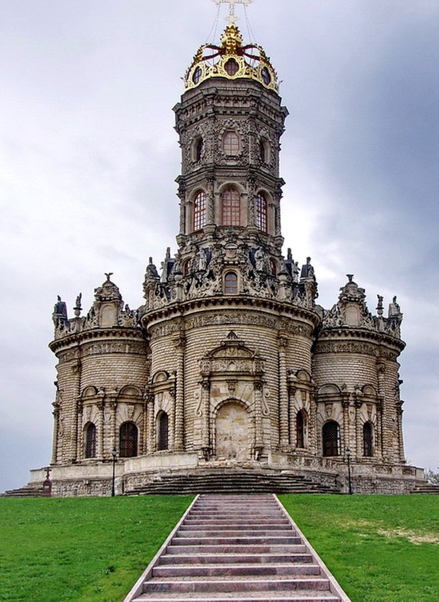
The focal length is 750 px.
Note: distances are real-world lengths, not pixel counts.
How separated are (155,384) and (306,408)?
31.7 ft

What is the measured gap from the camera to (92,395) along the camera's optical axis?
52.4 metres

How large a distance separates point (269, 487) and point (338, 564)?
19.8 m

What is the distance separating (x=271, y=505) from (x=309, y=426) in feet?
67.7

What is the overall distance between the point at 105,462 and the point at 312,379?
14766mm

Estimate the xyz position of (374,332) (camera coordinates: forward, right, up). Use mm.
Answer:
(53698, 11176, -2282)

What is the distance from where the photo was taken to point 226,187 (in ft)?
179

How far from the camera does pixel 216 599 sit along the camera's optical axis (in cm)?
1373

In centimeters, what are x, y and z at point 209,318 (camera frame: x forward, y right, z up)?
(4532, -62, -107)

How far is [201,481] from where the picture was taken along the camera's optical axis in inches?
1462

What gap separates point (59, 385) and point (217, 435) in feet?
55.2

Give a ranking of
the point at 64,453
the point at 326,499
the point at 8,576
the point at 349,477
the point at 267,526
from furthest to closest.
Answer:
the point at 64,453 → the point at 349,477 → the point at 326,499 → the point at 267,526 → the point at 8,576

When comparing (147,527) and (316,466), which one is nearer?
(147,527)

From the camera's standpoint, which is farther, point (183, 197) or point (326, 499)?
point (183, 197)

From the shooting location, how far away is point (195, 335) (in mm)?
45592

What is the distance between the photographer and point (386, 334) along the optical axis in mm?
54544

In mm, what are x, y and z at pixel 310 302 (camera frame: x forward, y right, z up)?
(51458, 6317, -116)

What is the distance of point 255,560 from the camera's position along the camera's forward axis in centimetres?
1707

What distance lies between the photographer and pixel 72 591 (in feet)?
47.9

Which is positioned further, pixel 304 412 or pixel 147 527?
pixel 304 412

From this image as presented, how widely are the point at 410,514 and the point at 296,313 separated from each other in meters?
22.5

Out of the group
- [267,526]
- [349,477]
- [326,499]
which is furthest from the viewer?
[349,477]

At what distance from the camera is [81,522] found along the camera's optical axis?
2479 cm
